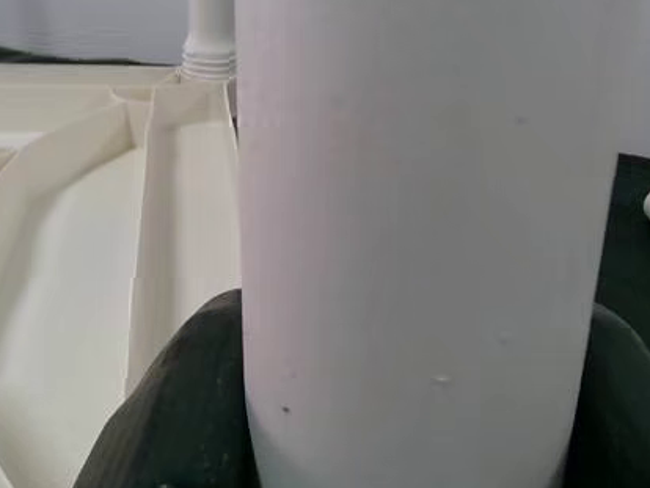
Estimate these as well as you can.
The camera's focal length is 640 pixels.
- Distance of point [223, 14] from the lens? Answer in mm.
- Approximately 479 millimeters.
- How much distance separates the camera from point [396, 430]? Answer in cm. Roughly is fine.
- That's 6 centimeters.
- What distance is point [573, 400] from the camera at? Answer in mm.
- 62 millimeters from the camera.
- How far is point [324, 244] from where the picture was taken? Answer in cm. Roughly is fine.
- It's about 6 centimeters away.
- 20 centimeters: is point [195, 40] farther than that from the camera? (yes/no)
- yes
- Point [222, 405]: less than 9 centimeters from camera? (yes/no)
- yes
